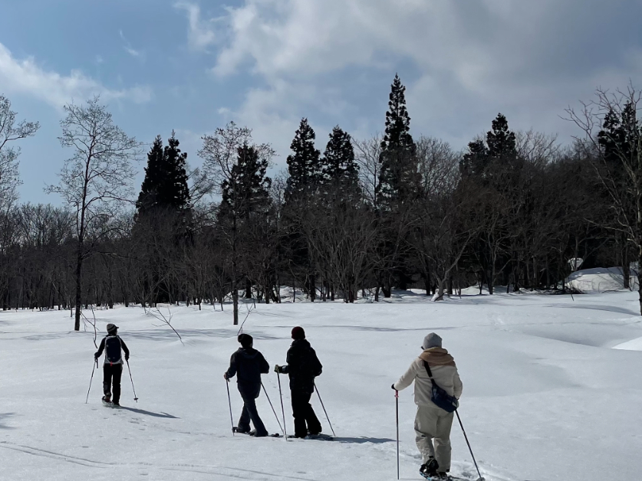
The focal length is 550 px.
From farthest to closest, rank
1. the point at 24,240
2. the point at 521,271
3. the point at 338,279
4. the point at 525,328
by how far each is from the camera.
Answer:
1. the point at 24,240
2. the point at 521,271
3. the point at 338,279
4. the point at 525,328

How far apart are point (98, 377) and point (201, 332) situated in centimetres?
942

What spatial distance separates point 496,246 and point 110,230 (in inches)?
1289

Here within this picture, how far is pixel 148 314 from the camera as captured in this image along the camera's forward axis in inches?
1277

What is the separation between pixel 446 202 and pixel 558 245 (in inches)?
506

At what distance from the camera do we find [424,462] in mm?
7059

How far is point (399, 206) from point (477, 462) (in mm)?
38452

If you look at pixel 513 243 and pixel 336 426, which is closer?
pixel 336 426

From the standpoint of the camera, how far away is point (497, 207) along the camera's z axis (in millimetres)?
45078

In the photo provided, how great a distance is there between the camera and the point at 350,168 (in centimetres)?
5754

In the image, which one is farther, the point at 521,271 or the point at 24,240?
the point at 24,240

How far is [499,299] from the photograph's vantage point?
40.7 m

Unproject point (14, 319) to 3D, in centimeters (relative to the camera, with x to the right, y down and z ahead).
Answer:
(-1990, 511, 3466)

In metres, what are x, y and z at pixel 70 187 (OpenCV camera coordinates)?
(-12.25, -2.61, 26.18)

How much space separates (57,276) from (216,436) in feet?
191

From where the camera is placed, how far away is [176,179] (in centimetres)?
6260

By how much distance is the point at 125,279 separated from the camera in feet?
186

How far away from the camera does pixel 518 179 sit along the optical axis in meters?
48.9

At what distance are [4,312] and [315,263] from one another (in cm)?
2670

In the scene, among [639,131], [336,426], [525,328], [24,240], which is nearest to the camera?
[336,426]

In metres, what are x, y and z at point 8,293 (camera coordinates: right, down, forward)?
(-38.60, 6.57, 65.68)

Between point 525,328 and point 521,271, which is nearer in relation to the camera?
point 525,328

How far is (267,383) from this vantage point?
1436 cm
